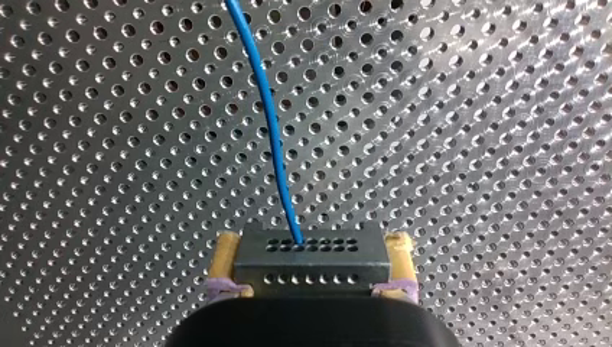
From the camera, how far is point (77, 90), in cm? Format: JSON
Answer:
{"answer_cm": 31.7}
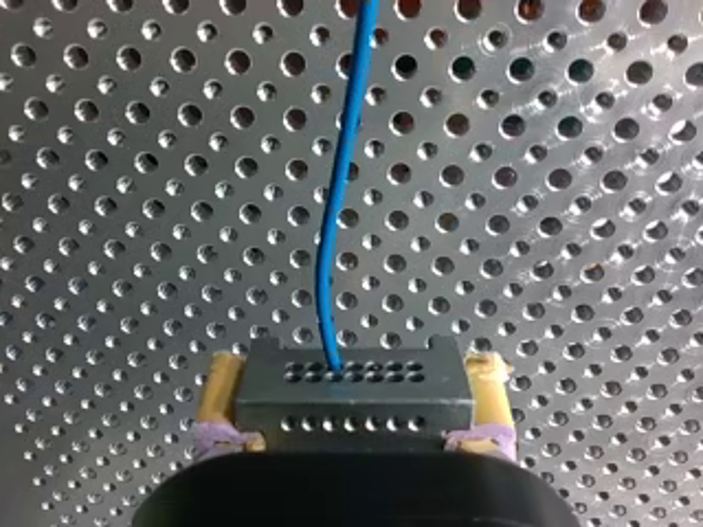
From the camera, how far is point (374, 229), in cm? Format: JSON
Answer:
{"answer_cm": 26.7}
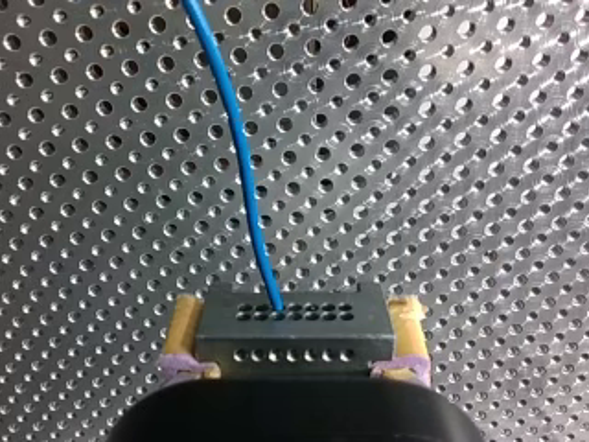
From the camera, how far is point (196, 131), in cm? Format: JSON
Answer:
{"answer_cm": 31.9}
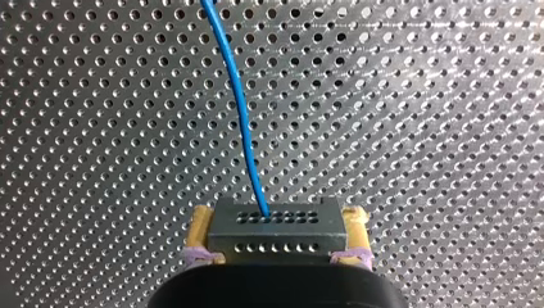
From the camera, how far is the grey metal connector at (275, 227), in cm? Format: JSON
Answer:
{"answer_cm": 11.2}
